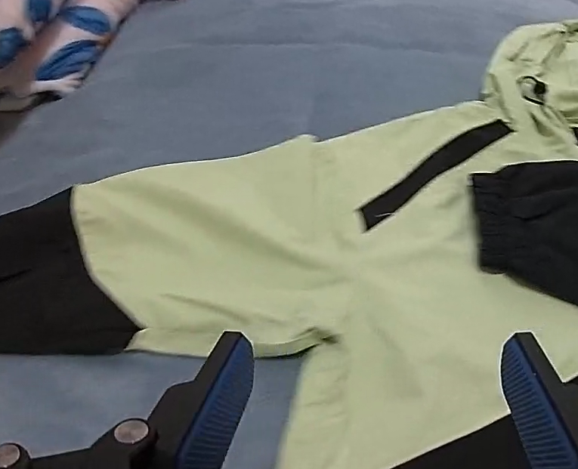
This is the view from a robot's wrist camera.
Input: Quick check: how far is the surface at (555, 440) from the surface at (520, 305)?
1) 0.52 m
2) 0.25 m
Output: 2) 0.25 m
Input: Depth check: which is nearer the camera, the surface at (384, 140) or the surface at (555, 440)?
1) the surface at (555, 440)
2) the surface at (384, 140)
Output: 1) the surface at (555, 440)
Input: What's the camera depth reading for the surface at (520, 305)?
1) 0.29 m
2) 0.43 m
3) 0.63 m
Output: 1) 0.29 m
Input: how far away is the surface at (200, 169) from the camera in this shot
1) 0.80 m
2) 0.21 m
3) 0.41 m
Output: 3) 0.41 m
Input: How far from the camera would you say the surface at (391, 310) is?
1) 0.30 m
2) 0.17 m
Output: 1) 0.30 m
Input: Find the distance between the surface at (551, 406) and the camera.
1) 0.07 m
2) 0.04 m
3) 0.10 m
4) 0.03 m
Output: 1) 0.07 m
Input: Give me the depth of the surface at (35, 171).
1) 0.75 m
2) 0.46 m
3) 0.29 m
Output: 2) 0.46 m
